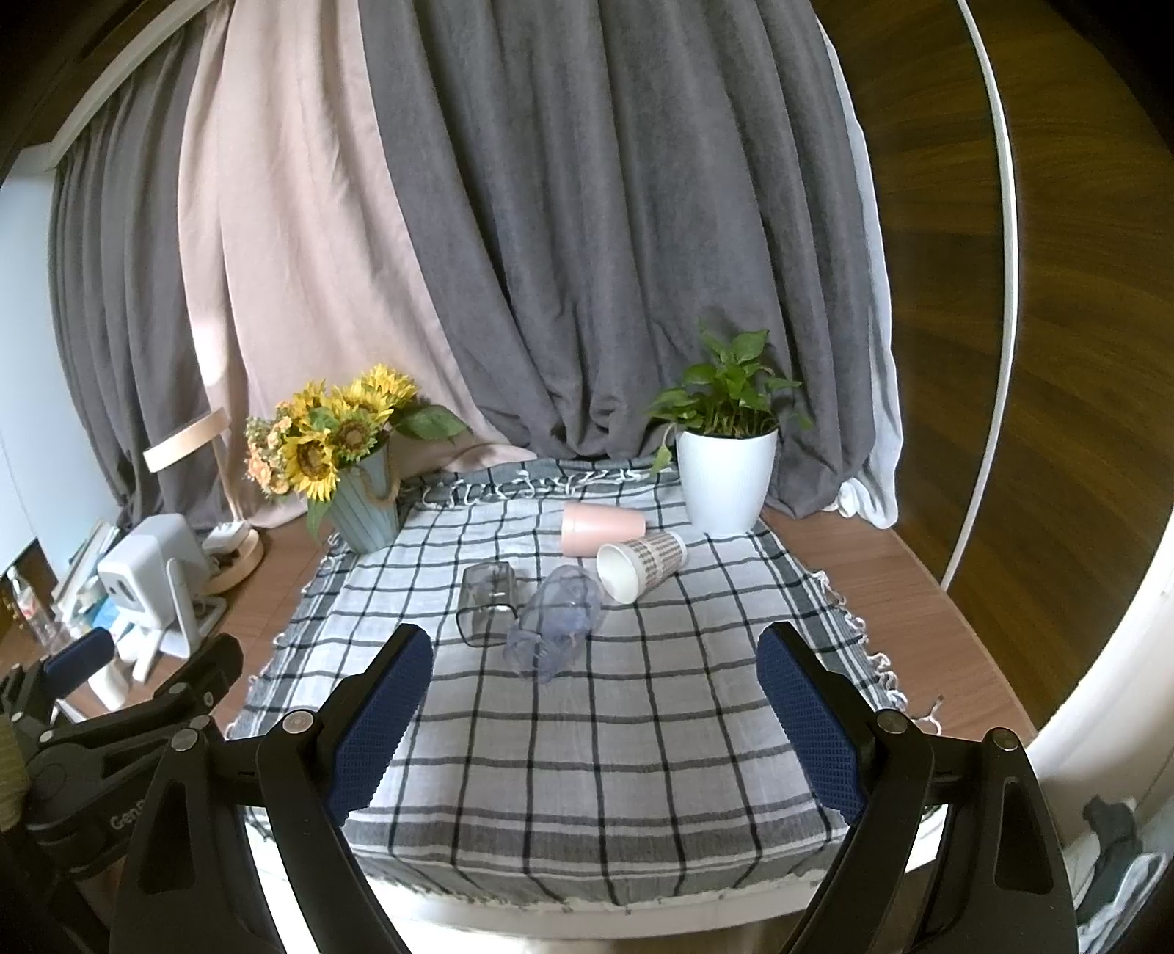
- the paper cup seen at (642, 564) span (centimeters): 10
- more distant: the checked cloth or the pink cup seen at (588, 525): pink cup
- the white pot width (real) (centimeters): 12
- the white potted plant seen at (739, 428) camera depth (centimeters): 57
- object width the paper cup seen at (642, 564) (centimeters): 6
